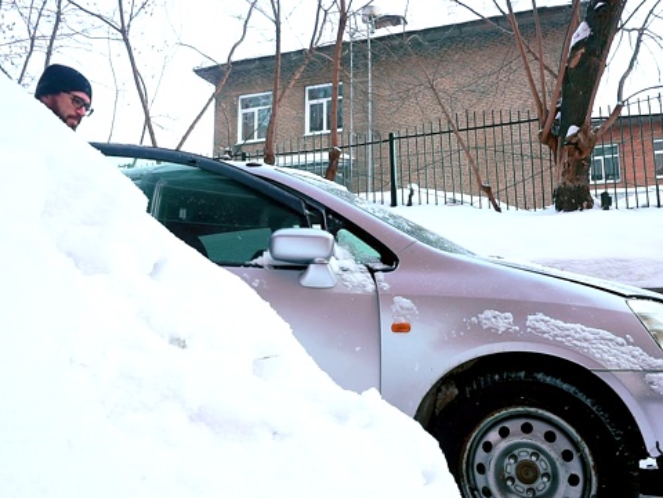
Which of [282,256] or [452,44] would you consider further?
[452,44]

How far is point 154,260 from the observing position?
120 centimetres

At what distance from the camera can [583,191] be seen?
7.64 m

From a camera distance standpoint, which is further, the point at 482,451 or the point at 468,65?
the point at 468,65

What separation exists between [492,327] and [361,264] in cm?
60

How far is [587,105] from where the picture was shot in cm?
741

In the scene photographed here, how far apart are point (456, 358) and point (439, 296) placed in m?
0.25

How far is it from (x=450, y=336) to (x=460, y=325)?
58 millimetres

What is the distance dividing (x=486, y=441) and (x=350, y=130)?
1683 centimetres

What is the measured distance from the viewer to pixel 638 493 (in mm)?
2024

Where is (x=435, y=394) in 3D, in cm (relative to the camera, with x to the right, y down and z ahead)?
(42, 58, 228)

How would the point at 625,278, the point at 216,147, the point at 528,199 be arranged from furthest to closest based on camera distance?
the point at 216,147
the point at 528,199
the point at 625,278

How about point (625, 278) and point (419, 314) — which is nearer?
point (419, 314)

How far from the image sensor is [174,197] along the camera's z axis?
9.48ft

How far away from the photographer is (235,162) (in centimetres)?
302

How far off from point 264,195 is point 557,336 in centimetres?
145

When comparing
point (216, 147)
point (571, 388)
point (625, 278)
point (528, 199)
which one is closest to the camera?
point (571, 388)

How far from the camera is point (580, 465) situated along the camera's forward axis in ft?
6.87

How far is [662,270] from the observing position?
5188mm

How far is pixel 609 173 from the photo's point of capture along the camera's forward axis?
683 inches

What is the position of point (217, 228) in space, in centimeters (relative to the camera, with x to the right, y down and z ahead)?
(-54, -10, 279)

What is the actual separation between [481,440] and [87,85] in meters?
3.22

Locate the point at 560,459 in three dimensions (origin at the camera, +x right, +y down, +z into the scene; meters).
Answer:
(0.86, 0.79, 2.11)
